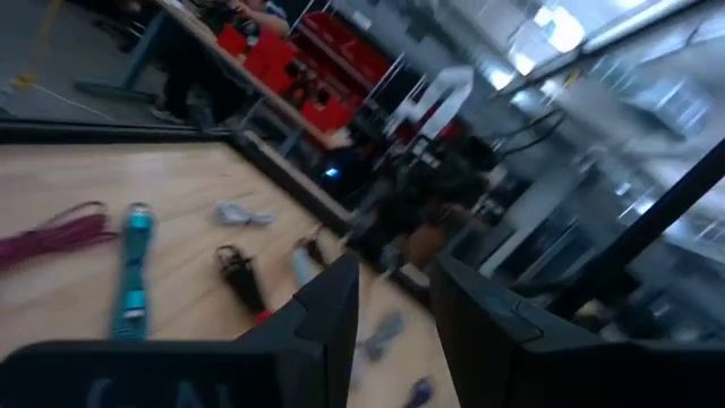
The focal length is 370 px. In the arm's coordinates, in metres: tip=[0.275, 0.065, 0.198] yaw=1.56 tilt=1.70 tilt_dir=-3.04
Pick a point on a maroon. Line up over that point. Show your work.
Maroon: at (57, 238)
Spot straight below the gripper: below the image
Gap right in the image ≈ -0.165 m
Gap up in the image ≈ 0.165 m
Image right, in the arm's axes = (cos(yaw), sin(yaw)) = (cos(1.56), sin(1.56)) = (0.011, 1.000)
Image up, in the arm's axes = (-sin(yaw), cos(yaw)) = (-1.000, 0.011)
Move = gap right * image right + gap up * image up = -0.165 * (0.011, 1.000) + 0.165 * (-1.000, 0.011) = (-0.167, -0.163) m
New position = tip + move = (0.275, 0.065) + (-0.167, -0.163) = (0.108, -0.098) m
Distance to move = sqrt((-0.167)^2 + (-0.163)^2) = 0.233 m
Lined up before the move (within 0.02 m)? 0.233 >= 0.02, so no
